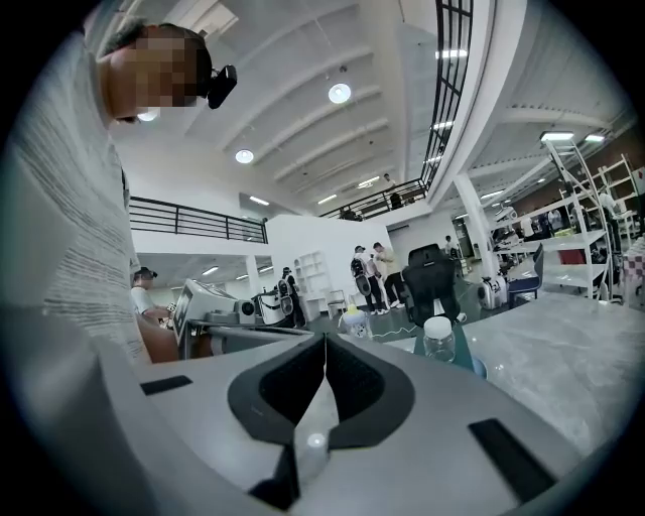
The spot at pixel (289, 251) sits 15.6 feet from the camera.
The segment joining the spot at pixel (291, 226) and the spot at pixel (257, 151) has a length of 10.9 feet.
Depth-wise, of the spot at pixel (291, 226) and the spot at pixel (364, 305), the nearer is the spot at pixel (364, 305).
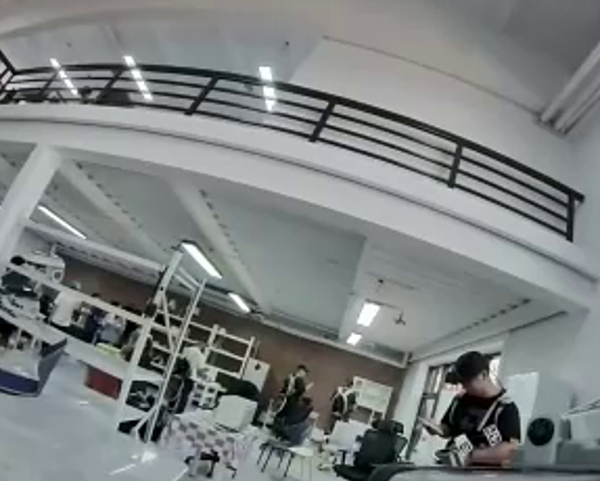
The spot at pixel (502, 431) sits 3.9 feet from the camera.
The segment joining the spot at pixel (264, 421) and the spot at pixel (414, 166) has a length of 15.2 feet.
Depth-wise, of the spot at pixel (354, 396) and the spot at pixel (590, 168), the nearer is the spot at pixel (590, 168).
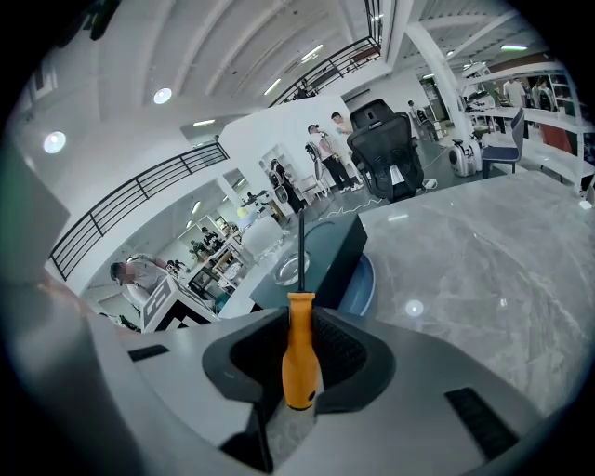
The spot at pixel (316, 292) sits 0.6 feet from the camera.
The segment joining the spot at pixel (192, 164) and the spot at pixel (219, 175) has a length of 3.3 feet.
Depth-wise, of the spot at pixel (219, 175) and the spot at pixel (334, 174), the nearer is the spot at pixel (334, 174).
